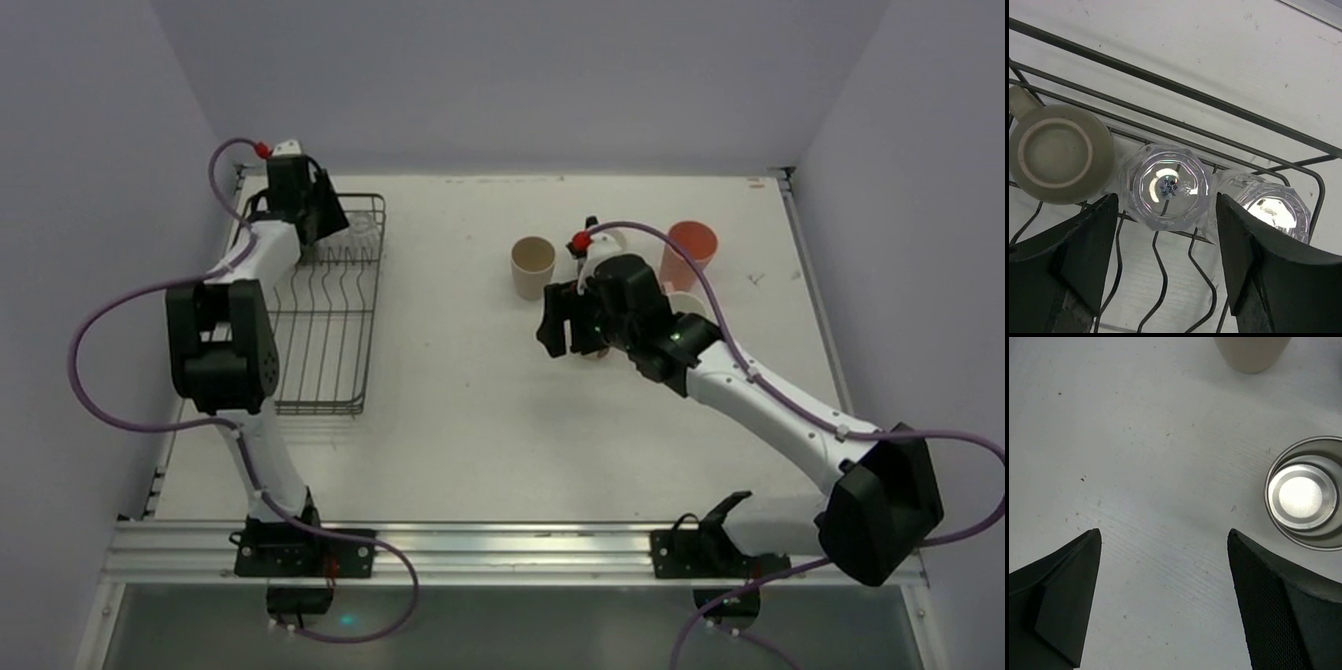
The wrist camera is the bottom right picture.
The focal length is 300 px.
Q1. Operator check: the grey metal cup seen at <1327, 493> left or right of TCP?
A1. Right

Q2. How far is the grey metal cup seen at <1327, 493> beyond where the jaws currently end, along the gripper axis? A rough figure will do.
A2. 9 cm

